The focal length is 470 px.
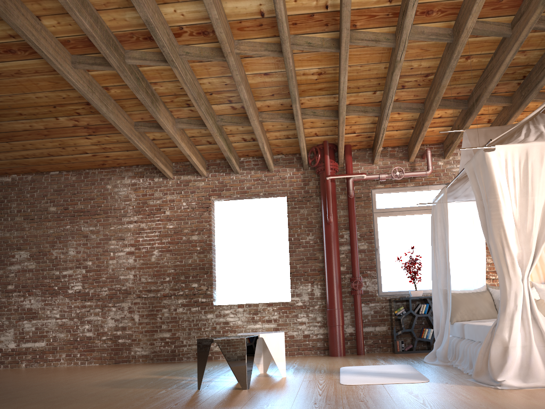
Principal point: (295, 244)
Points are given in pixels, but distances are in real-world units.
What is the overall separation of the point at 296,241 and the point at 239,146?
1803mm

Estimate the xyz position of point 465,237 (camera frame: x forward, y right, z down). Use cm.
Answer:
(633, 229, -11)

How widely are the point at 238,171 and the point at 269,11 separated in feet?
12.0

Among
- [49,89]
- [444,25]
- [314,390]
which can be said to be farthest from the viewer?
[49,89]

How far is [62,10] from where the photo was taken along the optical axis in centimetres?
435

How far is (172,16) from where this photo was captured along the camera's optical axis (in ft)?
14.7

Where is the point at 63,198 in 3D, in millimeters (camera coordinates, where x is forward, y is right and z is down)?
(8233, -4087, -810)

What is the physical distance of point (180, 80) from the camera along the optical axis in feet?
16.8

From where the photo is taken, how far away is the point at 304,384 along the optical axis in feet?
15.0

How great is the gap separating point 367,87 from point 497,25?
166 centimetres

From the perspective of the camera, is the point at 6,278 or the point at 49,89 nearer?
the point at 49,89

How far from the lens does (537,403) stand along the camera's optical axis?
10.6 feet

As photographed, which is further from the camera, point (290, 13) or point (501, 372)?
point (290, 13)

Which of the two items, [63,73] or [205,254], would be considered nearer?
[63,73]

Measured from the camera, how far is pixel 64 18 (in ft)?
14.6

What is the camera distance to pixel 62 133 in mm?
6858

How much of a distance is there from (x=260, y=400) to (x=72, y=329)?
534 centimetres

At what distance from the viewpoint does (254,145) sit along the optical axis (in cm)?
758

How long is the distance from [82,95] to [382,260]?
16.2 ft

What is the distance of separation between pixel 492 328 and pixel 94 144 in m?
6.21

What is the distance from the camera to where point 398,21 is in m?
4.64

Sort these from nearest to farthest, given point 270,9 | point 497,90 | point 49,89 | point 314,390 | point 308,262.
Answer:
point 314,390, point 270,9, point 49,89, point 497,90, point 308,262

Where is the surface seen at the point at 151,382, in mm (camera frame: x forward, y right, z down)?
(5312, -1622, 1549)
